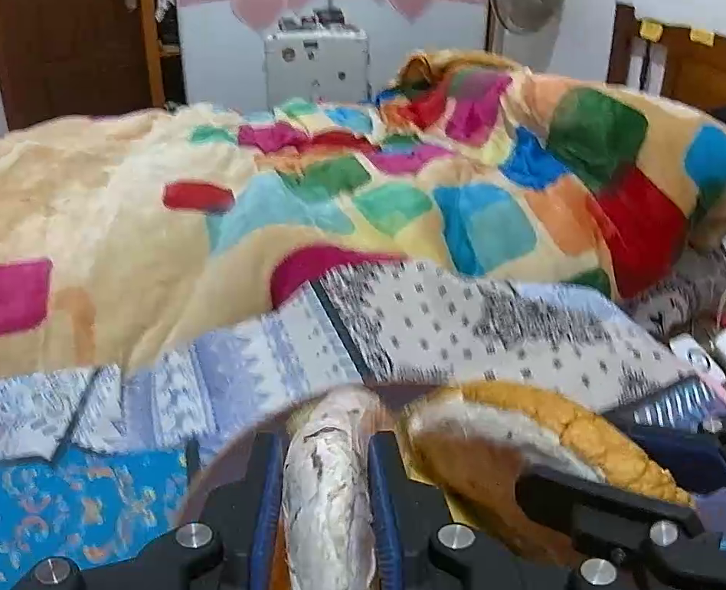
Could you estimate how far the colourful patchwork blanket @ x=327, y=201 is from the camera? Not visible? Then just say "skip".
Close to 532 millimetres.
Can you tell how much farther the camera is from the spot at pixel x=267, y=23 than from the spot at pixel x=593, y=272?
The gap is 1154 millimetres.
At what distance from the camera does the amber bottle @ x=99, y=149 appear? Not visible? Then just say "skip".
skip
